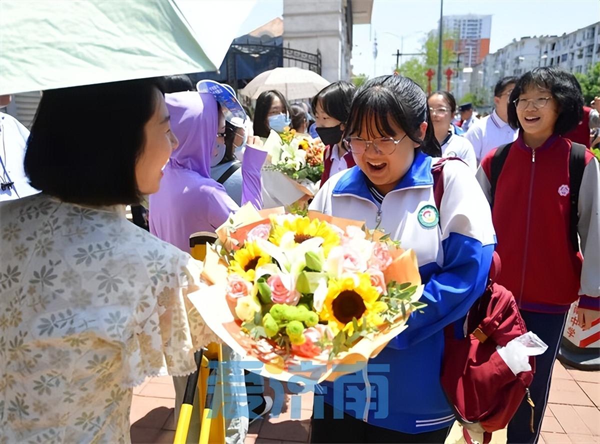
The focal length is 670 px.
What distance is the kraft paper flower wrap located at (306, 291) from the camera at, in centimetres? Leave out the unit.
148.1
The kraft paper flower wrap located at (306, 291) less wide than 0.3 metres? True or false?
False
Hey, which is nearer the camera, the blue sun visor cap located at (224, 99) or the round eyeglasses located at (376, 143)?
round eyeglasses
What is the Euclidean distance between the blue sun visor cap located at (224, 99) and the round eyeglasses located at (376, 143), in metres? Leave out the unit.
0.842
